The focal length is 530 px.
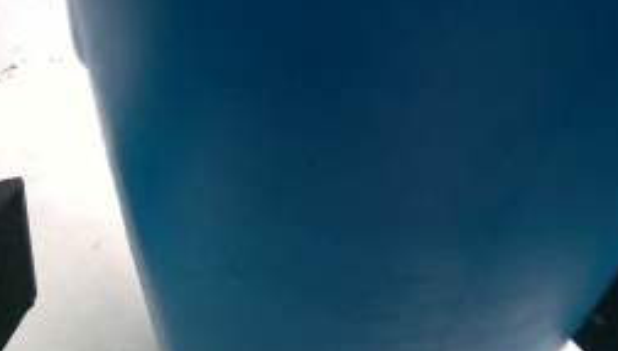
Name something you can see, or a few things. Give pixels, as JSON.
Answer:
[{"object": "blue bottle", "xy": [400, 119]}]

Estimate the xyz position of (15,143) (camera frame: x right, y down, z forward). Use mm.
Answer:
(-116, -13, 197)

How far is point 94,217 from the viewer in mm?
179

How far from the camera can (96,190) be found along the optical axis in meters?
0.187

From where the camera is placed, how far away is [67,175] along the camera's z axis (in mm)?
190

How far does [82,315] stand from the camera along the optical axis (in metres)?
0.156

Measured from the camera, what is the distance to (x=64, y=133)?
0.667 feet

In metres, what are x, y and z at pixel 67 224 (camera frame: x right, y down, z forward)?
(-0.084, 0.017, 0.176)

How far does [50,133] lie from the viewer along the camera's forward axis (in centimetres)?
20.2

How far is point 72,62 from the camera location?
232 millimetres

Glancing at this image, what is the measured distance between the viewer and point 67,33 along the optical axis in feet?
0.809
